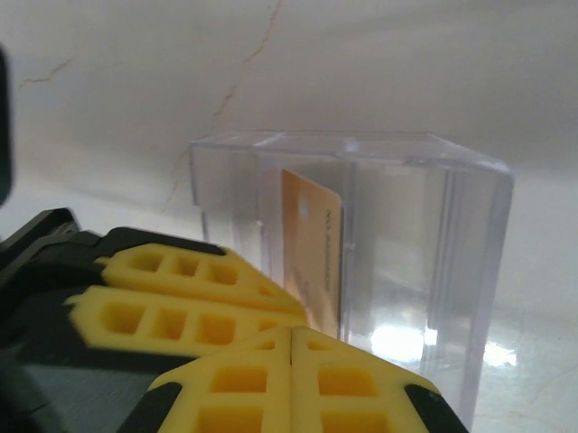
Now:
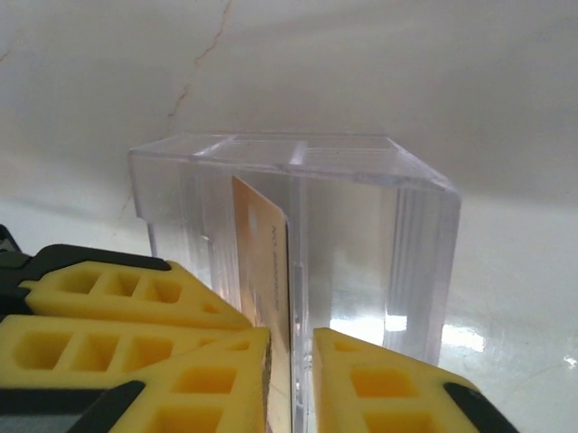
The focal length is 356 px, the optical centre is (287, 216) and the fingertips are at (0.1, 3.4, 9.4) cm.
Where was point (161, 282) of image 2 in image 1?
[218, 266]
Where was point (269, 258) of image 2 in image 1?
[321, 242]
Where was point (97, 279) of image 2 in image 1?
[162, 259]
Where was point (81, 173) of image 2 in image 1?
[131, 166]
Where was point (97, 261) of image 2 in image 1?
[159, 243]
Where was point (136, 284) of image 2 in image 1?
[197, 266]
